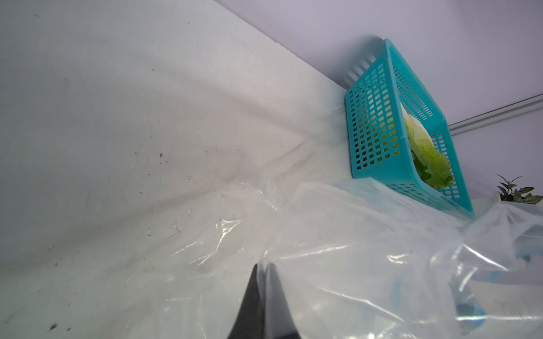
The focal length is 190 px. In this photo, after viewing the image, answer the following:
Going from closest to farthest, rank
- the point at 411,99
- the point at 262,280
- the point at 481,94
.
the point at 262,280, the point at 411,99, the point at 481,94

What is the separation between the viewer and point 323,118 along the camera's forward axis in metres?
0.35

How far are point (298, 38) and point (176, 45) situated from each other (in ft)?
0.73

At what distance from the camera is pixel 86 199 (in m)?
0.14

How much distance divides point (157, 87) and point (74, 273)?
0.15 meters

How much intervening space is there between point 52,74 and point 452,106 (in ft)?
2.68

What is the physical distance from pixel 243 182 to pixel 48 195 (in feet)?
0.48

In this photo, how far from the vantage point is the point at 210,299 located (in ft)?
0.55

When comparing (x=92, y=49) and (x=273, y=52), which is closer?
(x=92, y=49)

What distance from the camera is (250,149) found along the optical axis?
0.23 meters

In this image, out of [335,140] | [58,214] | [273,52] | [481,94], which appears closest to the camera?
[58,214]

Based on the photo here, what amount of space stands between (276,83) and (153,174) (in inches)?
8.31

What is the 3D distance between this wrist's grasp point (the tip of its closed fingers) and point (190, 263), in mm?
99

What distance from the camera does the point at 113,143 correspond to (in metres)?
0.15

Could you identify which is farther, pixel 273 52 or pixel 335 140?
pixel 335 140

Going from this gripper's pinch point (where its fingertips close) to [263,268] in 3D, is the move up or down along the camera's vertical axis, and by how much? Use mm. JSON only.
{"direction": "down", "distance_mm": 49}

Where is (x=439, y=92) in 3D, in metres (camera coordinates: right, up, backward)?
(0.448, 0.182, -0.494)

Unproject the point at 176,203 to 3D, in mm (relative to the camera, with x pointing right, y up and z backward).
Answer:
(-81, -30, -168)

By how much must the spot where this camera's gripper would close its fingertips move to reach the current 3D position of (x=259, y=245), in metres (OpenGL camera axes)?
(-0.009, -0.029, -0.111)

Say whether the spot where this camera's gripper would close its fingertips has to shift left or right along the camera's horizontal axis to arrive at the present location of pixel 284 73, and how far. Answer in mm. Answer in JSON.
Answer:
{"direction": "right", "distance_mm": 27}

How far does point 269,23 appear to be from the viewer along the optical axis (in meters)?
0.32

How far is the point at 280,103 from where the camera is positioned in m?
0.29

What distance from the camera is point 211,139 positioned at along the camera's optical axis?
0.20m

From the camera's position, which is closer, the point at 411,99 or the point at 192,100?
the point at 192,100

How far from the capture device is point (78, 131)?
142 mm

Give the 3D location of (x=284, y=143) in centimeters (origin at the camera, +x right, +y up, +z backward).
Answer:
(2.4, 3.1, -26.8)

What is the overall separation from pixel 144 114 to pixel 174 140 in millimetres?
32
